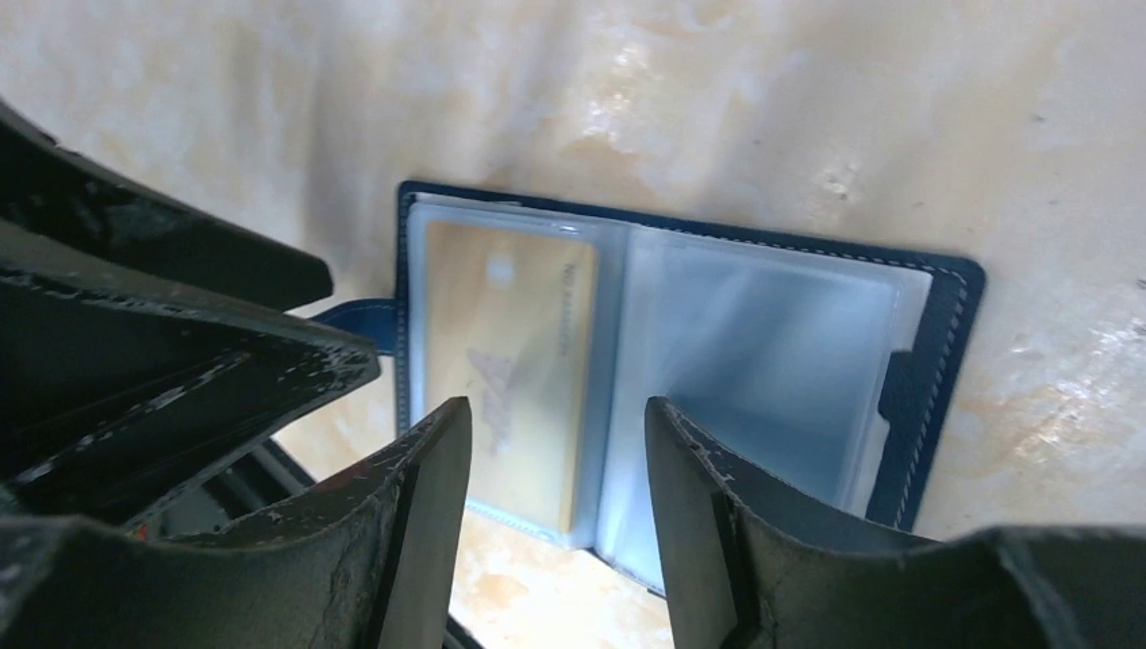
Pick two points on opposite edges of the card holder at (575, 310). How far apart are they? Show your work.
Real span ≈ 15.4 cm
Edge pixels: (395, 365), (937, 442)
Span in the image = √((937 - 395)² + (442 - 365)²) = 547 px
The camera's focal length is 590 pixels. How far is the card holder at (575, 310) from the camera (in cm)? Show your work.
Distance from the camera = focal length · real span / span in the image = 590 · 15.4 / 547 = 16.6 cm
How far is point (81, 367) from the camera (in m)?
0.120
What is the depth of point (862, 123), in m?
0.122
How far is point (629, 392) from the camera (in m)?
0.160
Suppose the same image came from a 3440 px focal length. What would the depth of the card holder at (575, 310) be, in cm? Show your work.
Distance from the camera = focal length · real span / span in the image = 3440 · 15.4 / 547 = 96.8 cm
